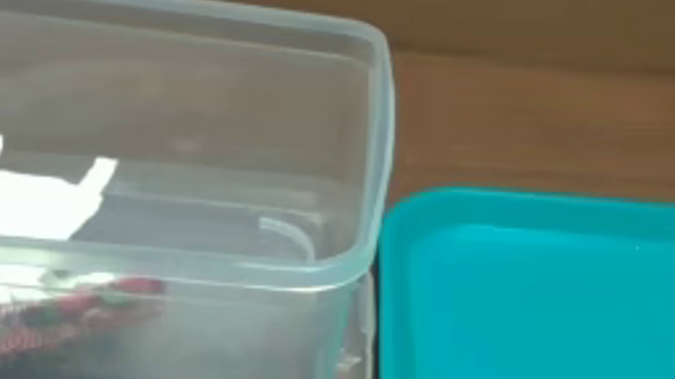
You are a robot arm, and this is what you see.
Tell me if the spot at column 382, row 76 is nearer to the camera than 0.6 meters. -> Yes
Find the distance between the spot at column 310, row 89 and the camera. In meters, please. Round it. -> 0.39 meters
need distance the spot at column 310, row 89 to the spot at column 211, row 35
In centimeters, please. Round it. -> 5 centimeters
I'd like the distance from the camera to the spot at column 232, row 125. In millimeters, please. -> 407 millimeters
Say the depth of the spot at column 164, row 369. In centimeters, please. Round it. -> 26 centimeters
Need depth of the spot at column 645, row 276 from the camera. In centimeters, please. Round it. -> 40 centimeters
